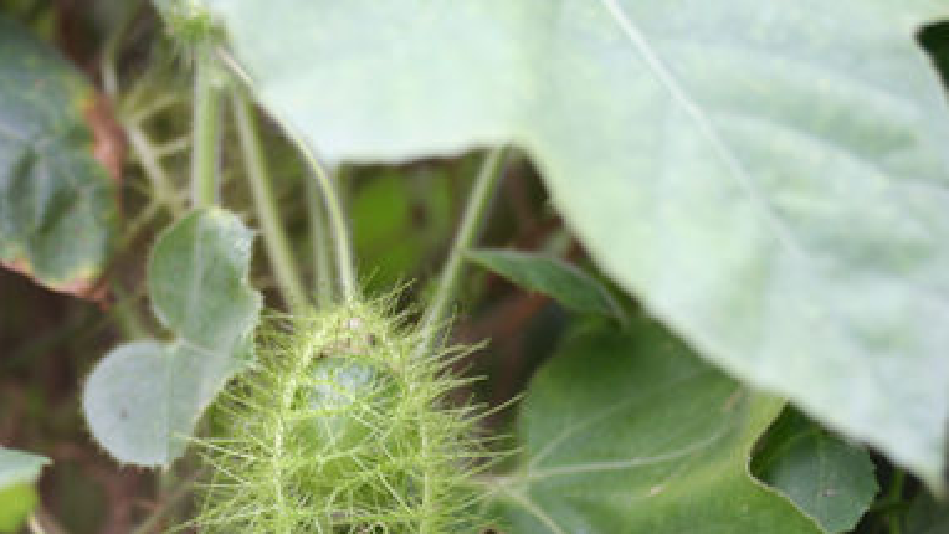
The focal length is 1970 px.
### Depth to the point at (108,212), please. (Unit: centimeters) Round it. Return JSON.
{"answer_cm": 27}

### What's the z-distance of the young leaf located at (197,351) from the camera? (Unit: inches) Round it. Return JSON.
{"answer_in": 9}

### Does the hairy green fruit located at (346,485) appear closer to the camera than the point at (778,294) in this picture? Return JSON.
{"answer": false}

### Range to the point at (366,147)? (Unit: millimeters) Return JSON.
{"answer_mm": 173}

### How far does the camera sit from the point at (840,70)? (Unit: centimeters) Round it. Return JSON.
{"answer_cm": 20}

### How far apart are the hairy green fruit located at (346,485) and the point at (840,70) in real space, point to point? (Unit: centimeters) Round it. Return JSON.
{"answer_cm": 7}

